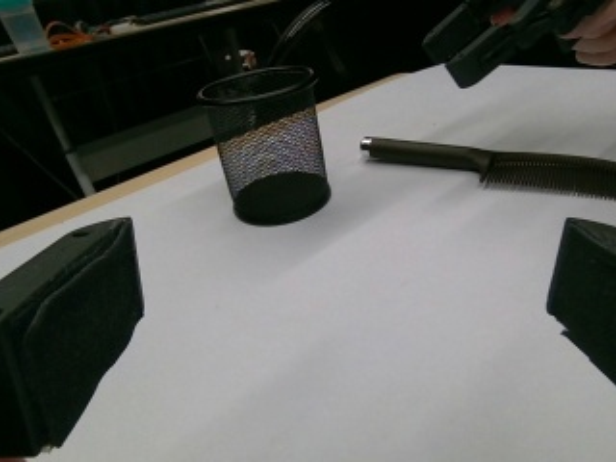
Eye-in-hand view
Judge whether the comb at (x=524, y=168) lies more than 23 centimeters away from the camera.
yep
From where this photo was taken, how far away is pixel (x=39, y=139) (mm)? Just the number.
1574
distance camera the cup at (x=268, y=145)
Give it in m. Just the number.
0.297
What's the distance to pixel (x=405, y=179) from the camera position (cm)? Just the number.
35.7
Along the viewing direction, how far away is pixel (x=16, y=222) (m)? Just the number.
1.481
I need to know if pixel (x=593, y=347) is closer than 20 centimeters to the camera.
yep
